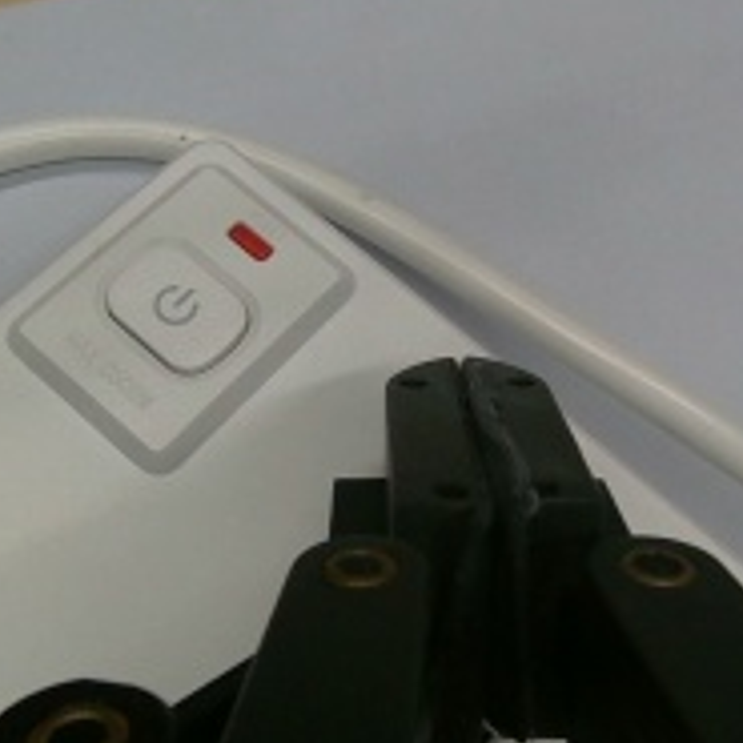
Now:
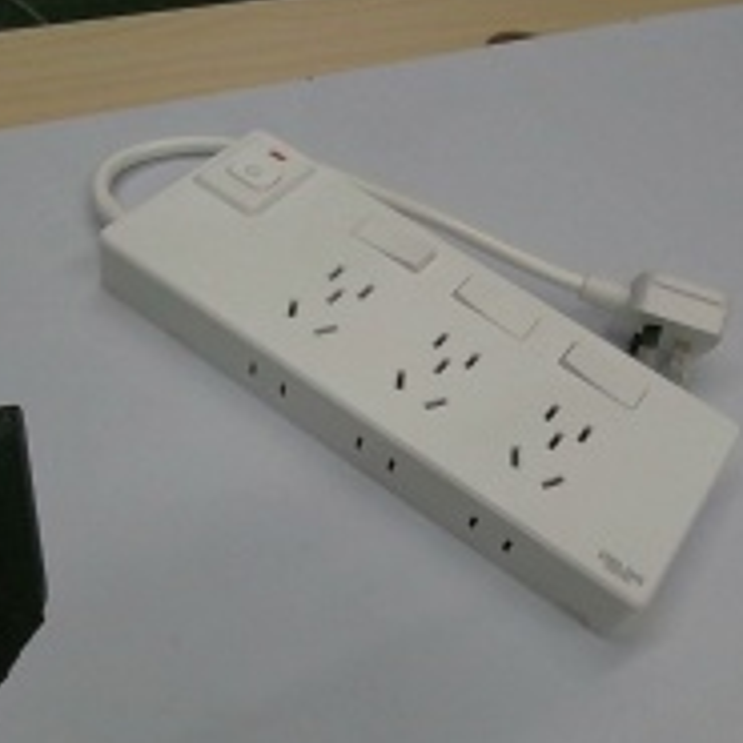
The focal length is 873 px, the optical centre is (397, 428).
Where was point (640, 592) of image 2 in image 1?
out of view
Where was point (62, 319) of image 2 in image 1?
out of view
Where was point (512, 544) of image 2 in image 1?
out of view
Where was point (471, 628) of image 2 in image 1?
out of view
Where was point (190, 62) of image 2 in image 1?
out of view
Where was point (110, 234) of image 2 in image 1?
out of view
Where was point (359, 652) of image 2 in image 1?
out of view
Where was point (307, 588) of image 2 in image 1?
out of view
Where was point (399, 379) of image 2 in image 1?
out of view
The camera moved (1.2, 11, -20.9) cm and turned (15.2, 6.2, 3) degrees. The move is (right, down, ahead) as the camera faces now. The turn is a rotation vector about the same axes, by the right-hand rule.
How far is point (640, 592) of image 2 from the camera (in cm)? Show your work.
Same point in image 1: out of view, so can't triangulate
Estimated depth ≈ 24.8 cm
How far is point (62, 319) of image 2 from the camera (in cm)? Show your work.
Same point in image 1: out of view, so can't triangulate
Estimated depth ≈ 30.0 cm
